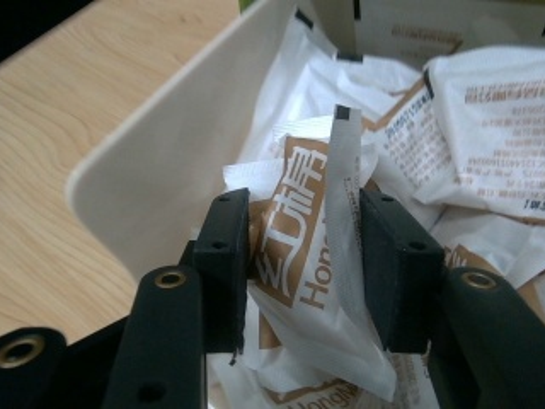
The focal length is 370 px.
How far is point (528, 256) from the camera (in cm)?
9.4
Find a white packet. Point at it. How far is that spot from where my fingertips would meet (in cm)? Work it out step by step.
Where the fingertips would meet: at (294, 225), depth ≈ 11.2 cm
White packet: at (530, 101), depth ≈ 9.7 cm
Forward = object depth - fingertip depth = 9.7 - 11.2 = -1.5 cm
Right of the fingertips ≈ 6.1 cm
Down from the fingertips ≈ -3.4 cm
Distance = √(forward² + right² + down²) = √((-1.5)² + 6.1² + (-3.4)²) = 7.1 cm
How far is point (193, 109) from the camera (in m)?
0.108
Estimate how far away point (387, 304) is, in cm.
7.5
